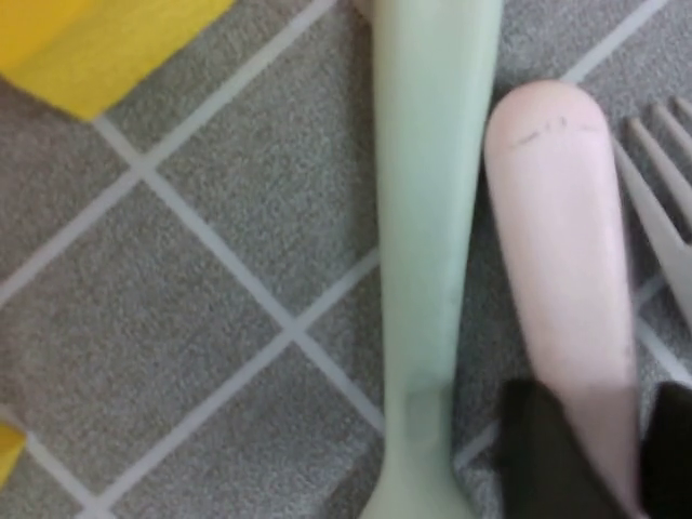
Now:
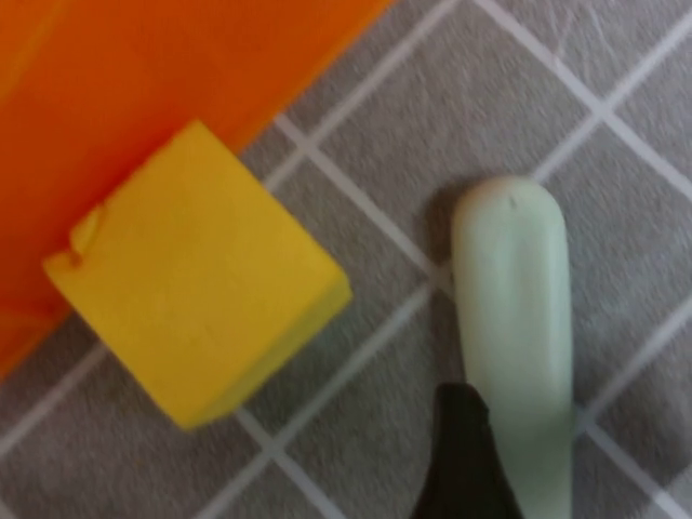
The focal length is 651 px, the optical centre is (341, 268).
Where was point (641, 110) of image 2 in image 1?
out of view
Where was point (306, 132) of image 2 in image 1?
out of view
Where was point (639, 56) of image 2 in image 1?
out of view
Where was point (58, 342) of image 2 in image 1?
out of view
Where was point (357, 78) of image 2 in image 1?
out of view
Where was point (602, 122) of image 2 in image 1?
out of view
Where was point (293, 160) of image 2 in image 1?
out of view
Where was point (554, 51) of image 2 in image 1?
out of view
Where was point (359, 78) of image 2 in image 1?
out of view
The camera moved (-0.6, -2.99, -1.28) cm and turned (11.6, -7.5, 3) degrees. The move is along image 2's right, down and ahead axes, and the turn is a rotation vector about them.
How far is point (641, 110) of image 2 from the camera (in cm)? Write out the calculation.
In image 1: out of view, so can't triangulate
Depth by eye: about 14.4 cm
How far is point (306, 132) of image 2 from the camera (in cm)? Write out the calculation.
In image 1: out of view, so can't triangulate
Depth by eye: about 14.7 cm
